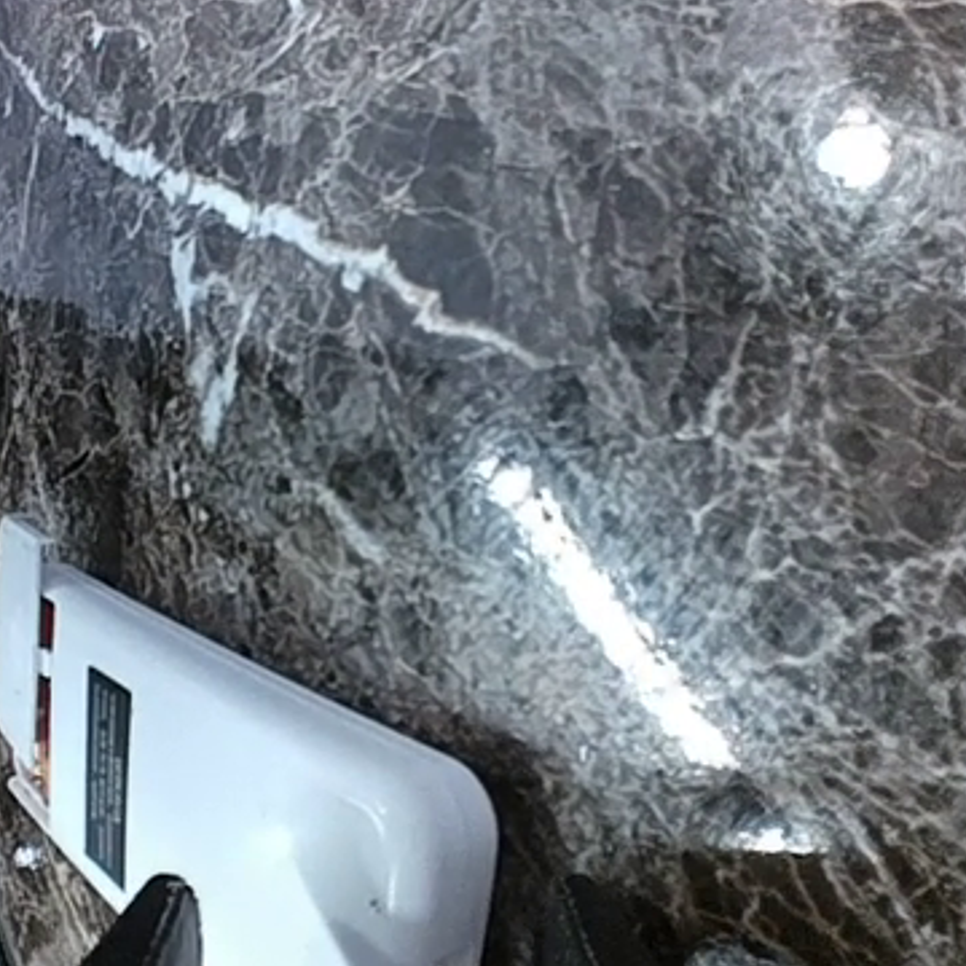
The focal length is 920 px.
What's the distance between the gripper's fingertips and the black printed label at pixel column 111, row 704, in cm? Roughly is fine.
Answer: approximately 7 centimetres
